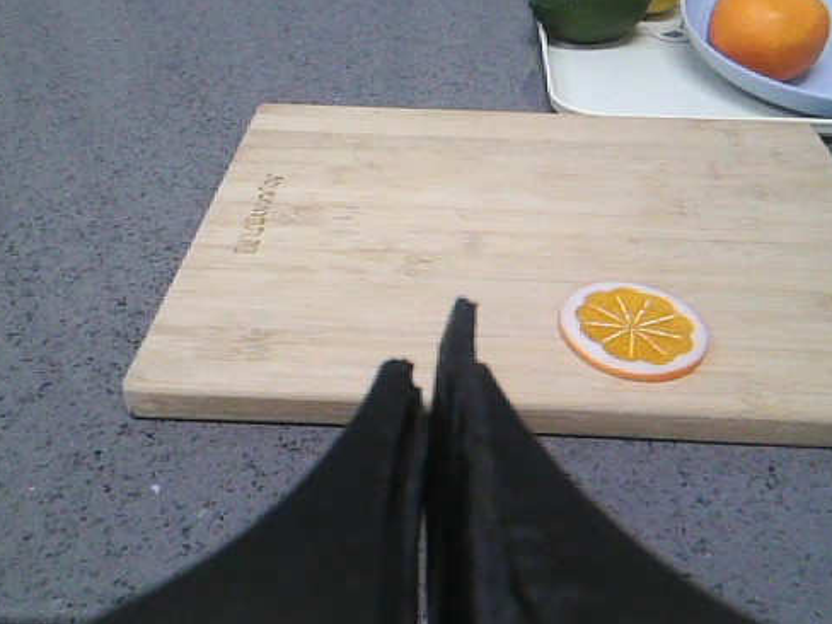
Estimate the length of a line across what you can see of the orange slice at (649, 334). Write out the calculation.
True size ≈ 5.7 cm
Endpoints: (562, 313), (706, 349)
Size in pixels = √((706 - 562)² + (349 - 313)²) = 148 px
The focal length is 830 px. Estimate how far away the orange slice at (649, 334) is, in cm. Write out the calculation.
Depth = focal length · true size / size in pixels = 830 · 5.7 / 148 = 32.0 cm
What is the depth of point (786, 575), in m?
0.27
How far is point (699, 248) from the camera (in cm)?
39.2
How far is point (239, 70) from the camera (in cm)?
59.0
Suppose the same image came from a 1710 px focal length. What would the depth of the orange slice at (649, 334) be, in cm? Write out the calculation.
Depth = focal length · true size / size in pixels = 1710 · 5.7 / 148 = 65.9 cm
